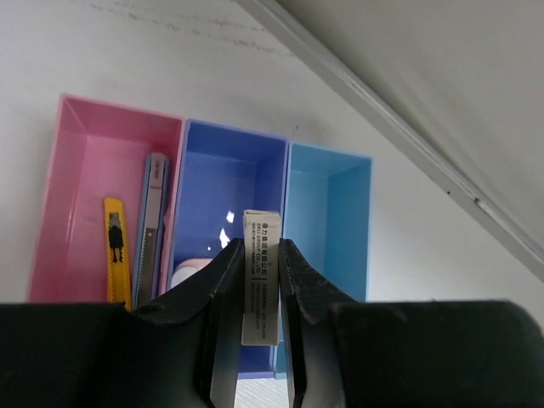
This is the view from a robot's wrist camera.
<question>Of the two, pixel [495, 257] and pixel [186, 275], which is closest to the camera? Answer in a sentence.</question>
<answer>Comparing pixel [495, 257] with pixel [186, 275], the nearer to the camera is pixel [186, 275].</answer>
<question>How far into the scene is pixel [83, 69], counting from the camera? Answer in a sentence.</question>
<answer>The picture puts pixel [83, 69] at a depth of 0.269 meters.</answer>
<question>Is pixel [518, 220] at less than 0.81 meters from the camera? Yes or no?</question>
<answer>yes</answer>
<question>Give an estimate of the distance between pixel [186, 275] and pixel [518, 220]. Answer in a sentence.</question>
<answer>distance from pixel [186, 275] to pixel [518, 220] is roughly 0.418 meters</answer>
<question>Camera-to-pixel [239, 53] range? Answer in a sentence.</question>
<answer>The distance from the camera to pixel [239, 53] is 0.318 meters.</answer>
